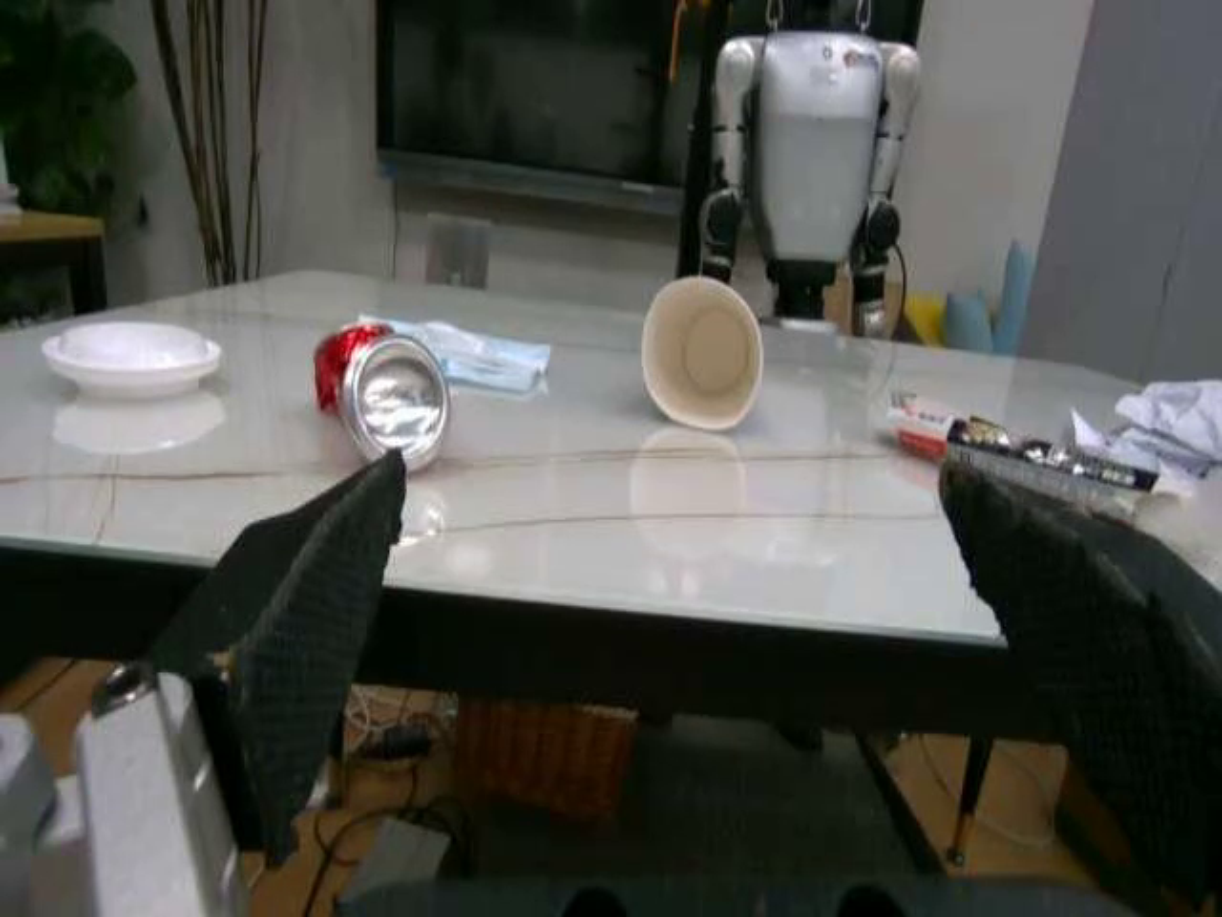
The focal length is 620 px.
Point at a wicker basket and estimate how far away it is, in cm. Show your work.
Pixel: (554, 755)
Edges: (457, 754), (627, 765)
Span in the image = √((627 − 457)² + (765 − 754)²) = 170 px
Real span ≈ 29.1 cm
Depth = focal length × real span ÷ span in the image = 620 × 29.1 ÷ 170 = 106.1 cm
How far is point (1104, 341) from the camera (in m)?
1.520
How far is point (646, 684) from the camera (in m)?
0.266
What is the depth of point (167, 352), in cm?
40.9
